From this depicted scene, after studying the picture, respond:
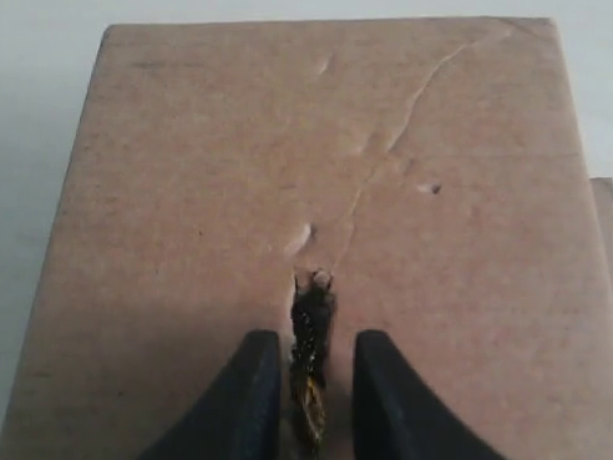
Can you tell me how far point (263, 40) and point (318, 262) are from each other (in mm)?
72

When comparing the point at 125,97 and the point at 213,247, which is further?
the point at 125,97

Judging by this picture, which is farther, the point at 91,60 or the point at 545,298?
the point at 91,60

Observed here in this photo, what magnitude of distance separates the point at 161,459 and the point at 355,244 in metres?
0.082

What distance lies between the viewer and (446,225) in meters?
0.148

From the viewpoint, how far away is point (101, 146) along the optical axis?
16.5 centimetres

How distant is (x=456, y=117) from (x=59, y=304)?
0.109m

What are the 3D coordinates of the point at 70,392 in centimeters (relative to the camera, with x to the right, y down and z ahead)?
(-5.2, 3.5, 13.8)

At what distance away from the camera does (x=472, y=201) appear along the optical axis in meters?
0.150

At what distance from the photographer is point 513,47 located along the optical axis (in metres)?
0.169

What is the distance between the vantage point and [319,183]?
0.155 m

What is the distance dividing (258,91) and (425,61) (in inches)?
1.86

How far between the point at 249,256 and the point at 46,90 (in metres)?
0.212

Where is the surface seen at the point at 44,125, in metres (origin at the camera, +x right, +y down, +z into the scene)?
(-0.127, -0.051, 0.299)

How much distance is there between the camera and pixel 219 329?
0.141 m

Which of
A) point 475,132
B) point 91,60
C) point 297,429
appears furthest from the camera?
point 91,60

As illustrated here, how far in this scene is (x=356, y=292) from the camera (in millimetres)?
142

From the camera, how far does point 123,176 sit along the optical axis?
16.0 centimetres

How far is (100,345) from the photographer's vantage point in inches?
5.57

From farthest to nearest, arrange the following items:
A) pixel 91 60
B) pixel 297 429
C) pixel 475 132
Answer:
1. pixel 91 60
2. pixel 475 132
3. pixel 297 429

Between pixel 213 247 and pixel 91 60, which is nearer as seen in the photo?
pixel 213 247

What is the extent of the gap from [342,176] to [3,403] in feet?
0.569

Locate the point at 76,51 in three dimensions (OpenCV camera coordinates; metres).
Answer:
(-0.119, -0.092, 0.318)
